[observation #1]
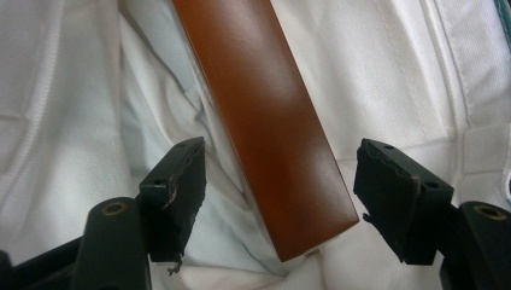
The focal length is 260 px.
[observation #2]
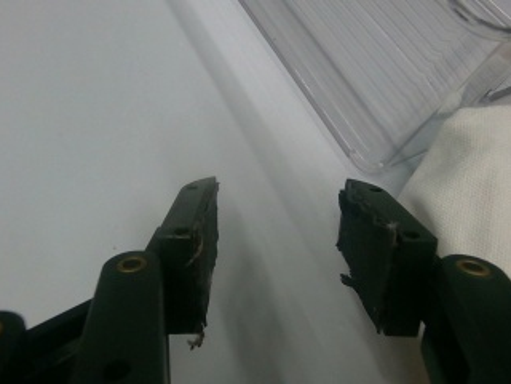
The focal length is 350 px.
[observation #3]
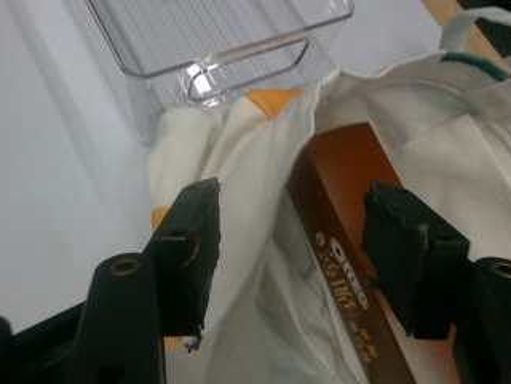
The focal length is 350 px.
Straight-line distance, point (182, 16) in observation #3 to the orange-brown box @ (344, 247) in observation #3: 23cm.
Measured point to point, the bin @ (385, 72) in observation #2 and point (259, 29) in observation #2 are 7cm apart.
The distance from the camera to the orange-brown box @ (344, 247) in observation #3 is 19cm.
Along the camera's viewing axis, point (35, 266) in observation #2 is 13cm out.
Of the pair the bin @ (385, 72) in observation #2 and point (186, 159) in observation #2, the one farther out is the bin @ (385, 72) in observation #2.
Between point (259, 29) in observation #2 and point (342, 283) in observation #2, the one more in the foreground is point (342, 283) in observation #2.
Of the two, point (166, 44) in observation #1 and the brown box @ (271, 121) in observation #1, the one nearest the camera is the brown box @ (271, 121) in observation #1.
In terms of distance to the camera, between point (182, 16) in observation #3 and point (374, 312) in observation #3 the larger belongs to point (182, 16) in observation #3.
